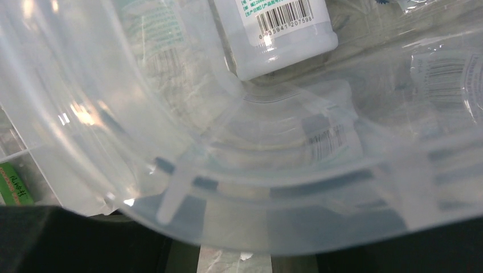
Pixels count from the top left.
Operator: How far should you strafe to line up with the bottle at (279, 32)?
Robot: right by 0.018 meters
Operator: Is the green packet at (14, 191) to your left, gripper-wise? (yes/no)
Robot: yes
